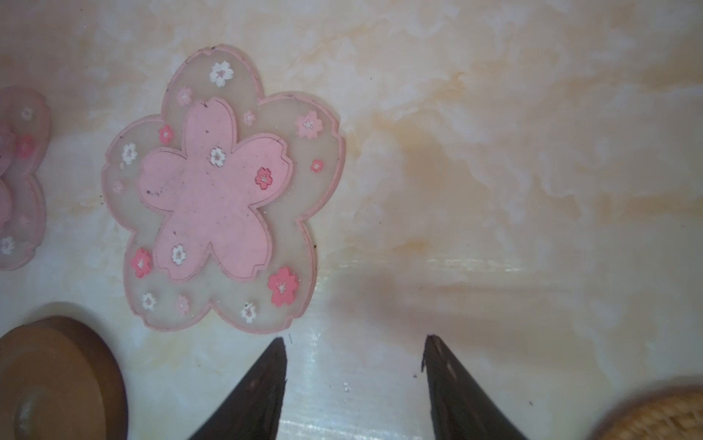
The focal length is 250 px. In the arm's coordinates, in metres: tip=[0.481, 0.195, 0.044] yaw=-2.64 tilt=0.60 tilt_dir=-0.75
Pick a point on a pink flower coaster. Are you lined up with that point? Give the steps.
Pink flower coaster: at (220, 171)
Where the gripper would land, going straight down: (363, 326)
Error right in the image: about -0.083 m
Error up in the image: about 0.075 m
Image right, in the arm's axes = (cos(yaw), sin(yaw)) = (cos(-2.64), sin(-2.64)) = (-0.877, -0.481)
Image up, in the arm's axes = (-sin(yaw), cos(yaw)) = (0.481, -0.877)
Move = error right * image right + error up * image up = -0.083 * (-0.877, -0.481) + 0.075 * (0.481, -0.877) = (0.109, -0.026) m
New position = tip + move = (0.481, 0.195) + (0.109, -0.026) = (0.590, 0.169) m
Distance to move = sqrt(0.109^2 + (-0.026)^2) = 0.112 m
Lined up (within 0.02 m)? 0.112 >= 0.02, so no
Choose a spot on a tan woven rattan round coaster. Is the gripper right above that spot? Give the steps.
Tan woven rattan round coaster: at (640, 422)
Where the gripper would land, going straight down: (363, 326)
Error right in the image: about 0.108 m
Error up in the image: about -0.026 m
Image right, in the arm's axes = (cos(yaw), sin(yaw)) = (cos(-2.64), sin(-2.64)) = (-0.877, -0.481)
Image up, in the arm's axes = (-sin(yaw), cos(yaw)) = (0.481, -0.877)
Move = error right * image right + error up * image up = 0.108 * (-0.877, -0.481) + (-0.026) * (0.481, -0.877) = (-0.107, -0.029) m
New position = tip + move = (0.481, 0.195) + (-0.107, -0.029) = (0.374, 0.166) m
Distance to move = sqrt((-0.107)^2 + (-0.029)^2) = 0.111 m
Lined up (within 0.02 m)? 0.111 >= 0.02, so no
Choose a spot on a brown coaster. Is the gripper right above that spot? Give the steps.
Brown coaster: at (62, 385)
Where the gripper would land, going straight down: (363, 326)
Error right in the image: about -0.173 m
Error up in the image: about -0.039 m
Image right, in the arm's axes = (cos(yaw), sin(yaw)) = (cos(-2.64), sin(-2.64)) = (-0.877, -0.481)
Image up, in the arm's axes = (-sin(yaw), cos(yaw)) = (0.481, -0.877)
Move = error right * image right + error up * image up = -0.173 * (-0.877, -0.481) + (-0.039) * (0.481, -0.877) = (0.133, 0.117) m
New position = tip + move = (0.481, 0.195) + (0.133, 0.117) = (0.614, 0.312) m
Distance to move = sqrt(0.133^2 + 0.117^2) = 0.177 m
Lined up (within 0.02 m)? 0.177 >= 0.02, so no
